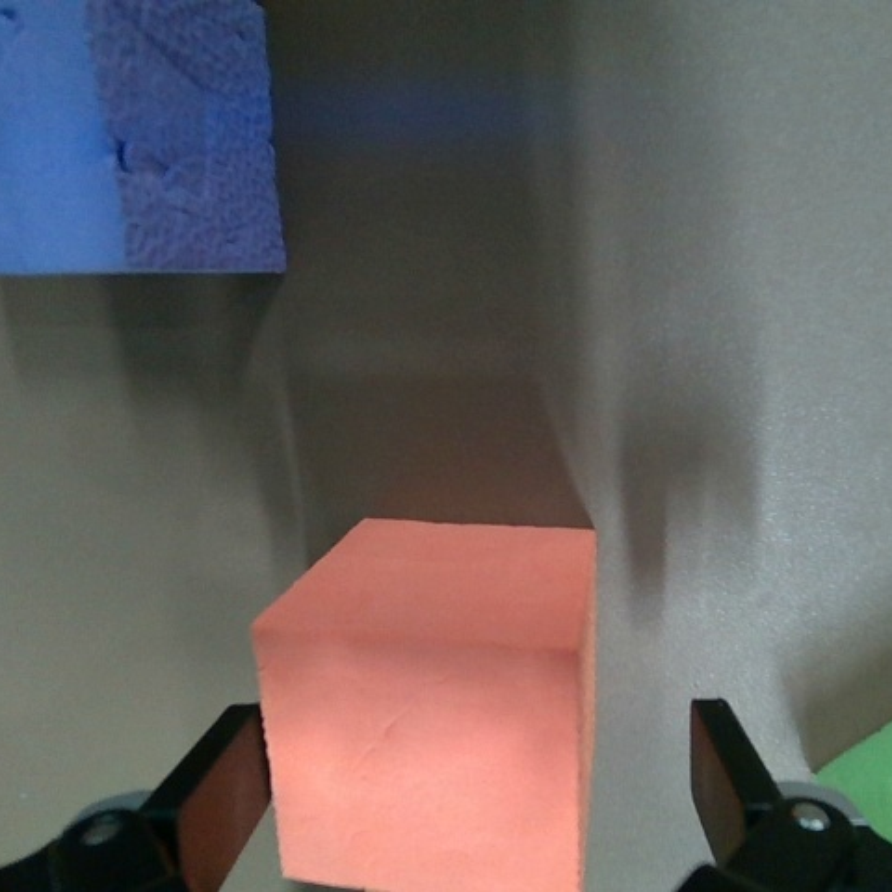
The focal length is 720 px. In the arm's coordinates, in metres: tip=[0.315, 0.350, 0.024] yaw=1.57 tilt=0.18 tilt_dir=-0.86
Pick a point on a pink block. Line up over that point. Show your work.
Pink block: pixel (426, 658)
Spot straight below the gripper: (480, 710)
Error right in the image: about -0.002 m
Error up in the image: about 0.031 m
Image right, in the arm's axes = (cos(yaw), sin(yaw)) = (cos(1.57), sin(1.57)) = (0.001, 1.000)
Image up, in the arm's axes = (-sin(yaw), cos(yaw)) = (-1.000, 0.001)
Move = error right * image right + error up * image up = -0.002 * (0.001, 1.000) + 0.031 * (-1.000, 0.001) = (-0.031, -0.002) m
New position = tip + move = (0.315, 0.350) + (-0.031, -0.002) = (0.284, 0.348) m
Length of the move = sqrt((-0.031)^2 + (-0.002)^2) = 0.031 m
Already lined up (within 0.02 m)? 0.031 >= 0.02, so no
